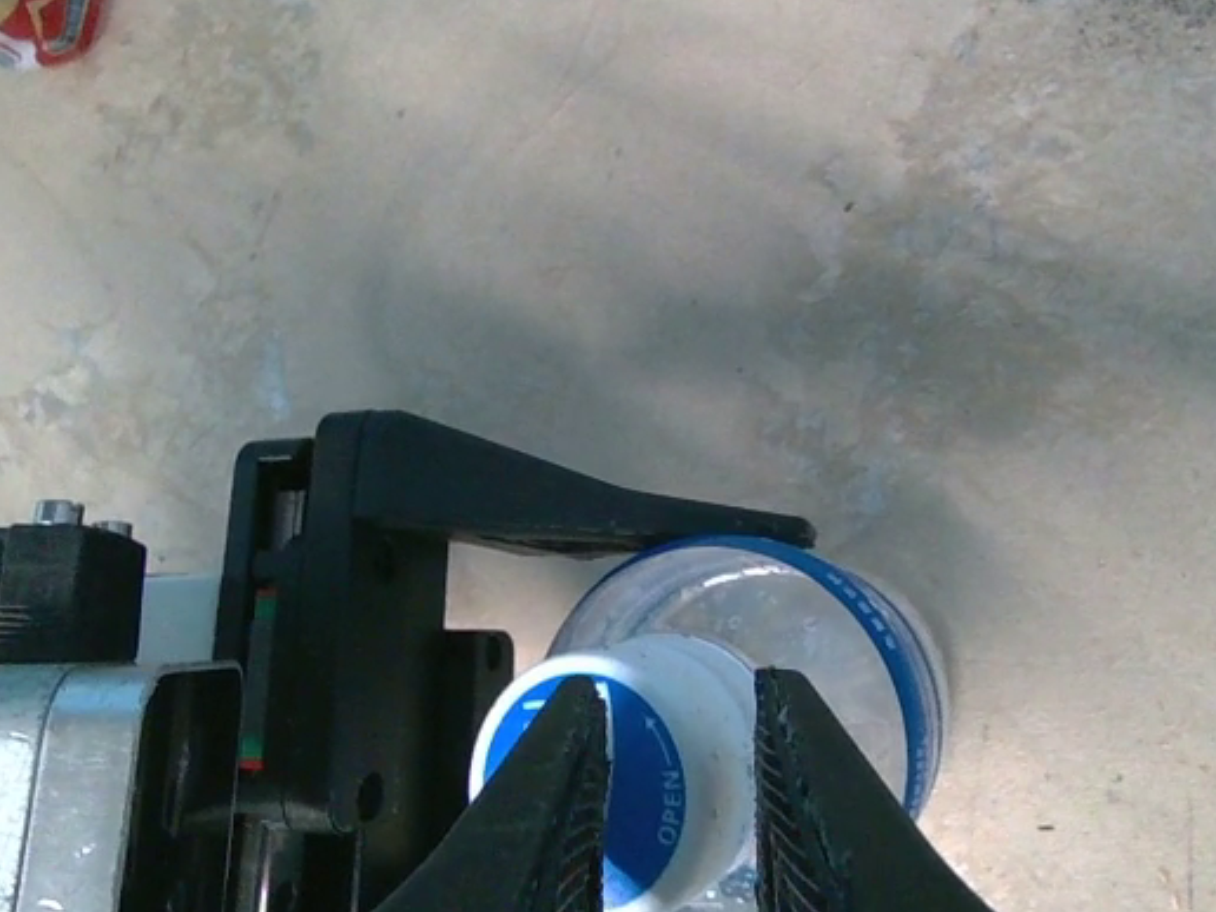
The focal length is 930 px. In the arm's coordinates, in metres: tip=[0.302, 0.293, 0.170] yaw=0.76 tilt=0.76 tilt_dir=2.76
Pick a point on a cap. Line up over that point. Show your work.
Cap: at (694, 814)
Spot straight below the gripper: (690, 719)
Error right in the image ≈ 0.000 m
Error up in the image ≈ -0.009 m
Image right, in the arm's axes = (cos(yaw), sin(yaw)) = (cos(0.76), sin(0.76)) = (0.725, 0.689)
Image up, in the arm's axes = (-sin(yaw), cos(yaw)) = (-0.689, 0.725)
Move = error right × image right + error up × image up = 0.000 × (0.725, 0.689) + (-0.009) × (-0.689, 0.725) = (0.006, -0.007) m
New position = tip + move = (0.302, 0.293) + (0.006, -0.007) = (0.308, 0.286) m
Length of the move = √(0.006² + (-0.007)²) = 0.009 m
Lined up before the move (within 0.02 m)? 0.009 < 0.02, so yes
